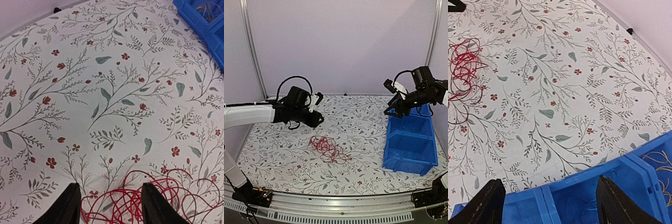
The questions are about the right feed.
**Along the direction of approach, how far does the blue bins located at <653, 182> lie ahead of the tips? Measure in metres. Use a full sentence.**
The remaining forward travel before the fingers are even with the blue bins located at <653, 182> is 0.076 metres.

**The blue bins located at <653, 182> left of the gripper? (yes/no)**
No.

